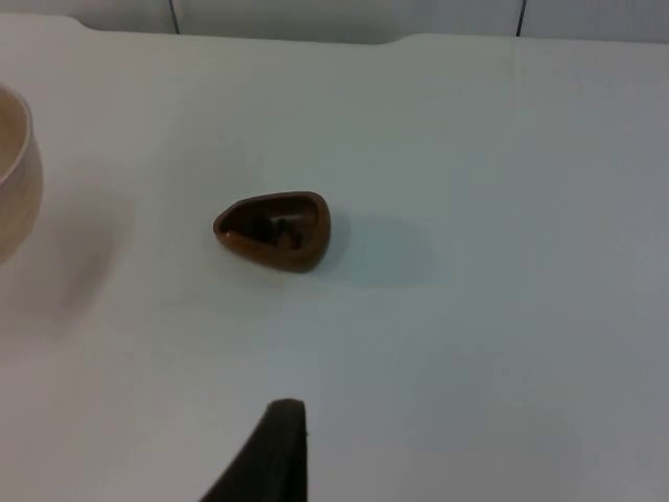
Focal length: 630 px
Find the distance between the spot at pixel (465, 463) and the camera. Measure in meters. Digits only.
0.394

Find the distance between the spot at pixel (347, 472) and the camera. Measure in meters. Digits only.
0.393

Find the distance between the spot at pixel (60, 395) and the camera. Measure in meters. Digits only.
0.435

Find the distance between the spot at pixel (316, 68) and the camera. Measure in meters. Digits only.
0.694

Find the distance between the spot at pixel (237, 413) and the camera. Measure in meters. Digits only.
0.422

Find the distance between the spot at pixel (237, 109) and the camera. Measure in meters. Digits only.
0.647

